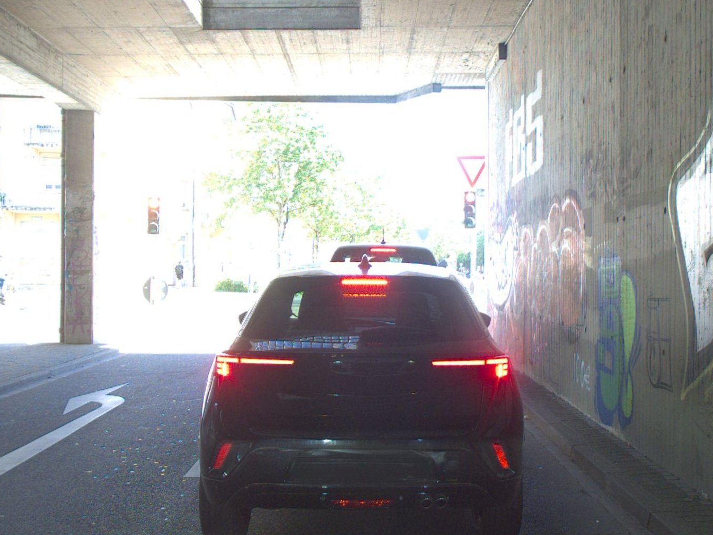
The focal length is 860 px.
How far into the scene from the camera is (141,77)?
15574 millimetres

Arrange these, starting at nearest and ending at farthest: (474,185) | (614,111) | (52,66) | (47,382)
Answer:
(614,111) < (47,382) < (52,66) < (474,185)

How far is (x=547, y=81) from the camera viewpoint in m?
10.5

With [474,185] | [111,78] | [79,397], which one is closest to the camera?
[79,397]

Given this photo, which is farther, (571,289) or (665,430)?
(571,289)

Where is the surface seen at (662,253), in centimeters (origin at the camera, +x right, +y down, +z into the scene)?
(231, -10, 634)

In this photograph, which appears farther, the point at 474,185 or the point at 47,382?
the point at 474,185

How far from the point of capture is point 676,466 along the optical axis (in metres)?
5.99

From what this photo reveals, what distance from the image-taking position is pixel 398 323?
14.5 feet

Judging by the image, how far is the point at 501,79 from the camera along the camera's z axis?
1428 cm

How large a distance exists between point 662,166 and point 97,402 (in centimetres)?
655

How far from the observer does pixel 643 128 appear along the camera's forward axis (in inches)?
268

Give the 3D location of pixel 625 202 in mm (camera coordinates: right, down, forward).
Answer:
(2326, -532, 7276)

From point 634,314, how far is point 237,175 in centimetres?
5164

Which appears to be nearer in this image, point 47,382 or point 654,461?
point 654,461

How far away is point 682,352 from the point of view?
597 centimetres

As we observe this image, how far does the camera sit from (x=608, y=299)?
7802mm

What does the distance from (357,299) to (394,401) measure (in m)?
0.76

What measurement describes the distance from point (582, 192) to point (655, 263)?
2.33m

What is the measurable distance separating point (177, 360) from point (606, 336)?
8039mm

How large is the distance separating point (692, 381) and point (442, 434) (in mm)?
2441

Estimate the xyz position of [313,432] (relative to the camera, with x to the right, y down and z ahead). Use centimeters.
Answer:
(-21, 78, 429)

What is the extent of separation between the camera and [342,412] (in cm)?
426
